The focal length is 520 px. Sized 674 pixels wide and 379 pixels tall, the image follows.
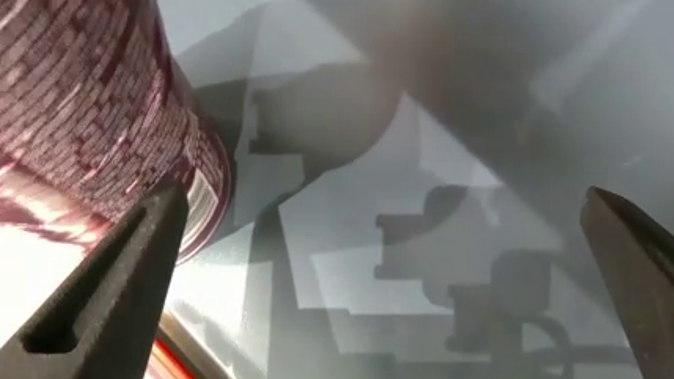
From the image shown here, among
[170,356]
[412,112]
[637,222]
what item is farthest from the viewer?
[412,112]

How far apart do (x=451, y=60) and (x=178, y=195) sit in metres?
0.145

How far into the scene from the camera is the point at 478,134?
0.698 ft

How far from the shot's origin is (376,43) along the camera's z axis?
226 millimetres

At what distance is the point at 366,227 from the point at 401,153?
0.113 feet

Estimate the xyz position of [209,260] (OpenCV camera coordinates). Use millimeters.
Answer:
(-46, 26, 188)

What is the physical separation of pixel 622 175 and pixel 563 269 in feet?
0.171

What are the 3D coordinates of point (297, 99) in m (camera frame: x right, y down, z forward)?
(-0.016, -0.037, 0.215)

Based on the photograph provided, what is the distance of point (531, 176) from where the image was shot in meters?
0.209

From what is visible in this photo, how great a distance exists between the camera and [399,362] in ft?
0.591

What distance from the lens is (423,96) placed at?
0.216m

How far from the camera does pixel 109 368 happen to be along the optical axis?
0.082m

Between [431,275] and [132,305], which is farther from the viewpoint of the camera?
[431,275]

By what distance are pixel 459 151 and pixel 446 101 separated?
0.023m

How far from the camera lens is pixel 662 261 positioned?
0.092 meters

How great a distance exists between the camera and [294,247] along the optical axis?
191 mm

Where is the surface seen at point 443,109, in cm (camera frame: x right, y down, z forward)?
(4.5, -3.3, 21.5)

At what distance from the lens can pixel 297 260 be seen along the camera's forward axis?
0.621ft

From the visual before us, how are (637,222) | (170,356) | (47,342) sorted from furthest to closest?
(170,356)
(637,222)
(47,342)

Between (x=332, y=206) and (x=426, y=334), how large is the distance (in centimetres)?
5.9

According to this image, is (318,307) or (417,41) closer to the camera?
(318,307)

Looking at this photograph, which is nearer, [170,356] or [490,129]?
[170,356]
